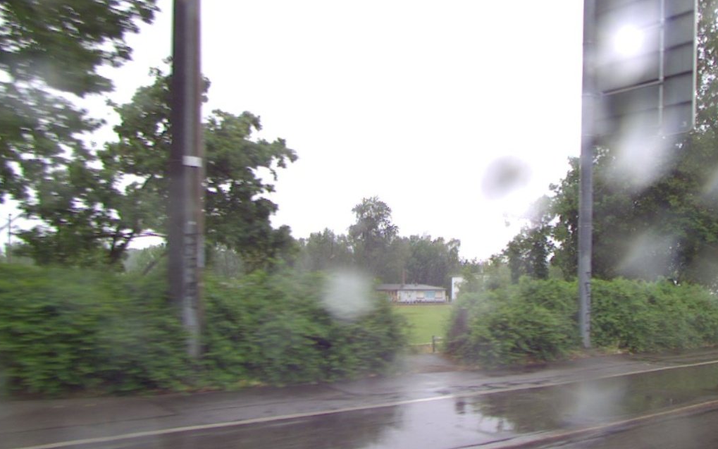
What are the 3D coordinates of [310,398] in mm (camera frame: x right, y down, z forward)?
(-596, 2078, 8559)

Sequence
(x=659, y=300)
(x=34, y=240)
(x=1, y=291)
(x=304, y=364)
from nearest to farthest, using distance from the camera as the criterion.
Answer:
1. (x=1, y=291)
2. (x=304, y=364)
3. (x=34, y=240)
4. (x=659, y=300)

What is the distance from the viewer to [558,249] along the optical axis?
26.8 meters

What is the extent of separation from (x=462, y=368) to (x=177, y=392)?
5.16 m

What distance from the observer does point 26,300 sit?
25.9 ft

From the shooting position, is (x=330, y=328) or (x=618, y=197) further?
(x=618, y=197)

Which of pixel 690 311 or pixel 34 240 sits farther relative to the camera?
pixel 690 311

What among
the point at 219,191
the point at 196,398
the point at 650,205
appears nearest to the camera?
the point at 196,398

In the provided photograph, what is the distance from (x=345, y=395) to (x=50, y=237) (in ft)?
32.4

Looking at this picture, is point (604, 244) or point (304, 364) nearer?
point (304, 364)

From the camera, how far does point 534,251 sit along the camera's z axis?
2381cm

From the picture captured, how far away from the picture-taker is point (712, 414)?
8.21m

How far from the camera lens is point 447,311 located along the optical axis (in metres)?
15.3

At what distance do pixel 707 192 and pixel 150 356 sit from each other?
72.6ft

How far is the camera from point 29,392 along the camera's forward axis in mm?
7848

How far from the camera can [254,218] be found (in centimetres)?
1618

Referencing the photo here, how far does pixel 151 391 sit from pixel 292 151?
11.1 metres

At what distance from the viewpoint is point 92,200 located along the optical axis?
14.2 meters

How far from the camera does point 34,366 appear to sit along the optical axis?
25.0 feet

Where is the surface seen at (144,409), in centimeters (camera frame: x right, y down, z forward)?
(-234, 195, 764)

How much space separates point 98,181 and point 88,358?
22.0 ft

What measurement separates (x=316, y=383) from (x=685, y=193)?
23.5m

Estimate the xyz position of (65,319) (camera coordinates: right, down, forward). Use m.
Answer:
(-3.24, 1.03, 7.88)
